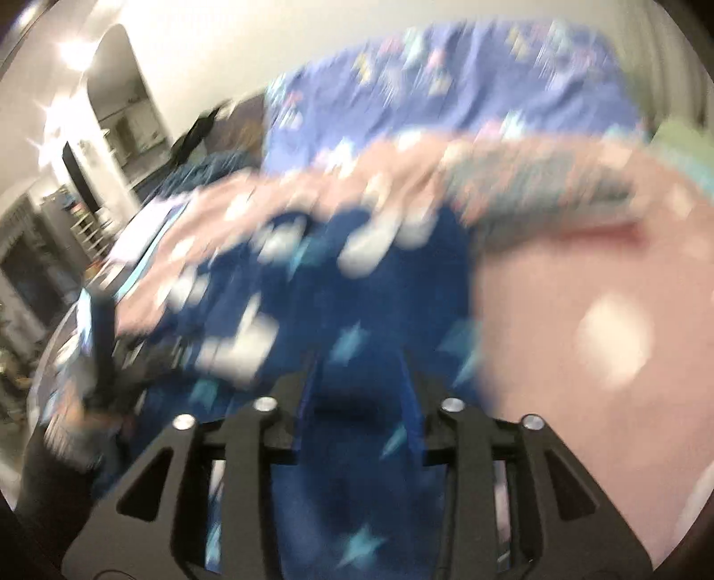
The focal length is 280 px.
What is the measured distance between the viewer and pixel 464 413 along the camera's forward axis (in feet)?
0.234

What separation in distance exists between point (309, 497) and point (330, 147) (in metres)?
1.038

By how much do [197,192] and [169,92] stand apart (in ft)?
4.028

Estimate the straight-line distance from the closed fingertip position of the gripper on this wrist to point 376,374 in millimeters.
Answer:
66

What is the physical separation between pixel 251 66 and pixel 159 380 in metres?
1.436

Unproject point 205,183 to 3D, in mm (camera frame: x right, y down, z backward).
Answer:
(-633, -415, -969)

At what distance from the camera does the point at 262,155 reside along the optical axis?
3.432ft

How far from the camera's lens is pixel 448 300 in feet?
0.707

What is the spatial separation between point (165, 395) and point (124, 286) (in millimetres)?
588

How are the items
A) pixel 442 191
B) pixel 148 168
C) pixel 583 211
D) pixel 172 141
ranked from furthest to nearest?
1. pixel 148 168
2. pixel 172 141
3. pixel 442 191
4. pixel 583 211

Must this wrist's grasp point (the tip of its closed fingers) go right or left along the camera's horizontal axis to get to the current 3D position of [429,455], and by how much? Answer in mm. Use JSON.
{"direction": "right", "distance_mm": 19}

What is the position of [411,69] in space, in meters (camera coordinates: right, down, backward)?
(0.194, -0.752, -0.739)

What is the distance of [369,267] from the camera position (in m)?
0.259

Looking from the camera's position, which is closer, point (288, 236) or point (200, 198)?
point (288, 236)

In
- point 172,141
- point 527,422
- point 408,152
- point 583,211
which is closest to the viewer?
point 527,422

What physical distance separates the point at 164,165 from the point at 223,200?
2.566 metres

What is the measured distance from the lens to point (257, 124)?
1.021 m

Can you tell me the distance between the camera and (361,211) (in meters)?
0.346

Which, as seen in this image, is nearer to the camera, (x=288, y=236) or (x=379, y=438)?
(x=379, y=438)

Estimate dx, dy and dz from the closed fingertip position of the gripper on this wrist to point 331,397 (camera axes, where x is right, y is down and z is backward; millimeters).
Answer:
(-19, 45, -53)

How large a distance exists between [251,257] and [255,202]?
432mm

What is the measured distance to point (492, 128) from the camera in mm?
710

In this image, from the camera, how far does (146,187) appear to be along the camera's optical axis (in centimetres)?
219.1

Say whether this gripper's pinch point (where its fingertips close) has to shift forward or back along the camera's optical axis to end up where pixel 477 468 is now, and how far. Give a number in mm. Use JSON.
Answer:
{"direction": "back", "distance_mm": 79}

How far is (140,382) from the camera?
7.10 inches

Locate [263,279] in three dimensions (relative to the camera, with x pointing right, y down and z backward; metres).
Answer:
(-0.105, -0.004, -0.294)

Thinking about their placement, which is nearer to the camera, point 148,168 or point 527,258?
point 527,258
